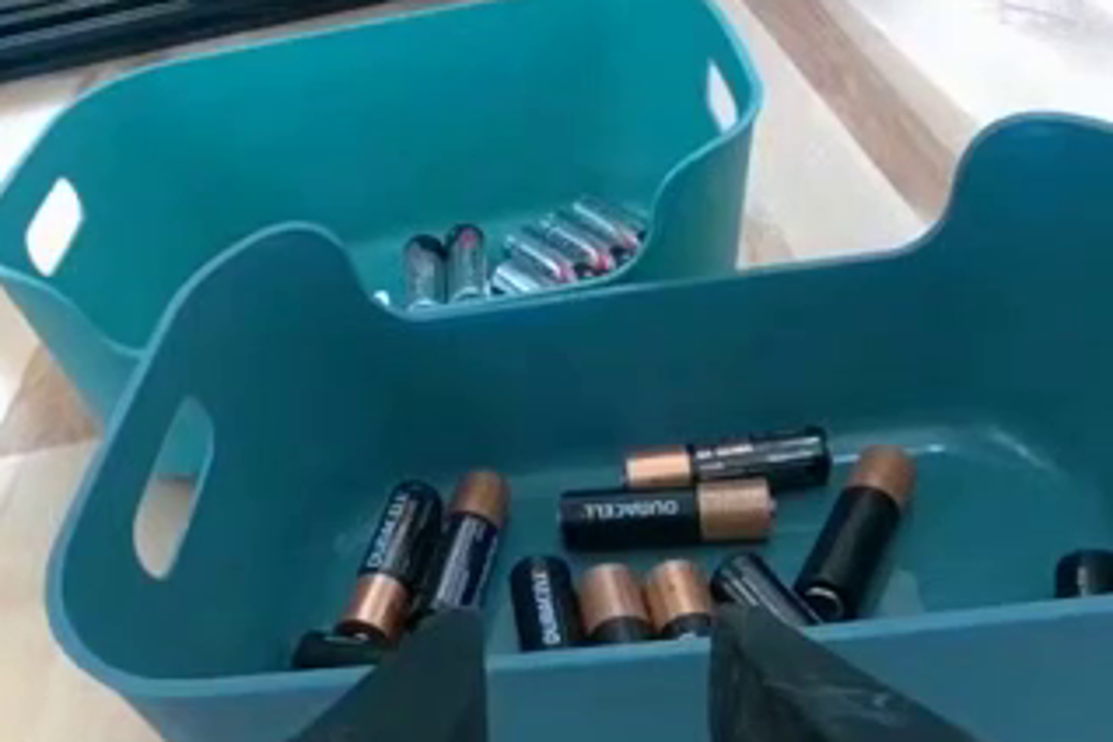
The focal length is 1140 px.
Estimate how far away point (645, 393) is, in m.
0.285
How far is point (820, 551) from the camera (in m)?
0.250
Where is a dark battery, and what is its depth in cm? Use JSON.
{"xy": [715, 512], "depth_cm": 26.2}
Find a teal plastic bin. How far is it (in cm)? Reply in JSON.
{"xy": [985, 348], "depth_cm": 26.7}
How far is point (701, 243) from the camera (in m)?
0.279
